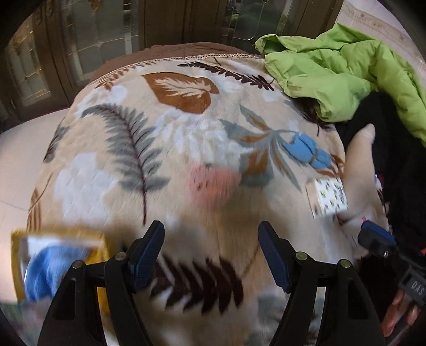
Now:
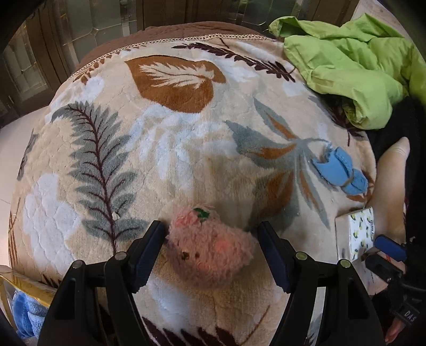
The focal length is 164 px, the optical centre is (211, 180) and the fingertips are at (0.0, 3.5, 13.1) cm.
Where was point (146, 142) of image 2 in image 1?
[167, 131]
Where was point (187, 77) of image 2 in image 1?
[192, 90]
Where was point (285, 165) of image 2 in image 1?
[261, 146]
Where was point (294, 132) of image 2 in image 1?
[268, 126]
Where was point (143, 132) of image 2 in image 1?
[164, 125]
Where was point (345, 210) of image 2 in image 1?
[313, 178]
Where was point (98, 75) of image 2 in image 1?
[121, 85]
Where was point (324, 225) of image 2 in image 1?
[295, 187]
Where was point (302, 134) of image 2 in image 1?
[275, 127]
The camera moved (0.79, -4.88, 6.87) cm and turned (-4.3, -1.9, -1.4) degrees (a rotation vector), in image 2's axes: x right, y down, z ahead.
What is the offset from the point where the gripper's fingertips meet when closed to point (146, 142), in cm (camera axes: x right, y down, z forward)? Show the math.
In image 1: (167, 131)
Lens distortion: small
With the camera's turn undone = (167, 131) rotated by (4.3, 1.9, 1.4) degrees = (173, 117)
Disparity in x = 173 − 146 = 27 px
Pixels from centre = 173 − 211 = -38 px
Depth = (focal length × move right − pixels from centre × move ahead) / disparity = (164 × 0.79 − (-38) × 6.87) / 27 = (129.56 − (-261.06)) / 27 = 390.62 / 27 = 14.5 cm
Right of the camera ≈ -6.2 cm
Down from the camera ≈ -3.6 cm
From the fingertips = (right, down, depth) − fingertips = (-6.2, -3.6, 14.5) − (0.0, 3.5, 13.1) = (-6.2, -7.1, 1.4) cm
Is that point where the fingertips would close? no
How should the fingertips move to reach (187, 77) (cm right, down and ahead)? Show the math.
In image 1: (192, 90)
Lens distortion: too large to triangulate
Depth ≈ 16.8 cm
Right of the camera ≈ -2.9 cm
Down from the camera ≈ -12.3 cm
From the fingertips = (right, down, depth) − fingertips = (-2.9, -12.3, 16.8) − (0.0, 3.5, 13.1) = (-2.9, -15.8, 3.7) cm
Is that point where the fingertips would close? no
